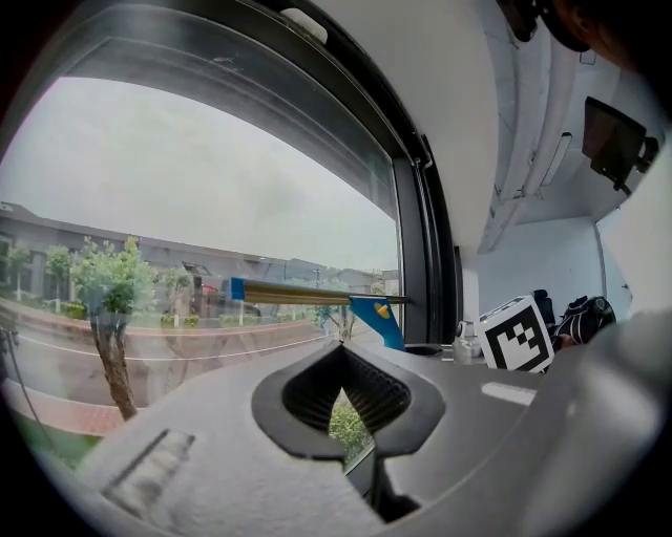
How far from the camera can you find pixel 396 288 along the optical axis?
0.365 metres

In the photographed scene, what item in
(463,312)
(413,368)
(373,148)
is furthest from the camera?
(463,312)

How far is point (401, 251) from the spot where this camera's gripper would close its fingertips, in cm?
32.0

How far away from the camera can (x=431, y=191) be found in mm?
367

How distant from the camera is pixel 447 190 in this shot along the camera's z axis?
25.42 inches

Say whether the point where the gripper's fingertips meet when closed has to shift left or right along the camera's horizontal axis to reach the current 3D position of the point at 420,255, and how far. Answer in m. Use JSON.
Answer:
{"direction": "right", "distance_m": 0.187}

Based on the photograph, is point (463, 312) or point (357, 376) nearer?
point (357, 376)

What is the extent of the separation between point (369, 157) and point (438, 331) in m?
0.436

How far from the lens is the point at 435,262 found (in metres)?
0.331

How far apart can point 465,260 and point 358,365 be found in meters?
2.941

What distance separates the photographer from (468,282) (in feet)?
6.862

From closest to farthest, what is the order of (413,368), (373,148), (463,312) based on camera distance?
(413,368) < (373,148) < (463,312)

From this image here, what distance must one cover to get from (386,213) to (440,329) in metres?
0.300

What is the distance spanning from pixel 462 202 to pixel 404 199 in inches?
25.58

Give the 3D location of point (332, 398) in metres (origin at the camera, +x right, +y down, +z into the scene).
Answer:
(-0.004, 0.085, 0.084)

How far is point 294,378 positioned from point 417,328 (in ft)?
1.146

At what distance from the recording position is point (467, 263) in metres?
2.147

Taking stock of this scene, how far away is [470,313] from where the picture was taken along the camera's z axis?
1998 mm

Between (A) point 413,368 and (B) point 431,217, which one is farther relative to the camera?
(B) point 431,217

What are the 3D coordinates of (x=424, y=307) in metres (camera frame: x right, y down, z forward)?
(0.197, 0.096, 0.328)

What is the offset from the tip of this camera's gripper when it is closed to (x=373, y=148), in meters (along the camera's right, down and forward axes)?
(0.082, -0.354, 0.236)

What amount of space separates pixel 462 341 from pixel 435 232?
0.292m

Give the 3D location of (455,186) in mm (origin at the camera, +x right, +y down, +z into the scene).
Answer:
(554, -378, 603)

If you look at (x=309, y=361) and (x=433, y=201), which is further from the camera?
(x=433, y=201)

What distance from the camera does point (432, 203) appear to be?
358mm

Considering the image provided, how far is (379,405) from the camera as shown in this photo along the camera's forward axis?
0.066 m

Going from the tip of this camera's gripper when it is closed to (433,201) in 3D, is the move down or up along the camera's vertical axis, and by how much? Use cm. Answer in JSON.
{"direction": "up", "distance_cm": 22.1}
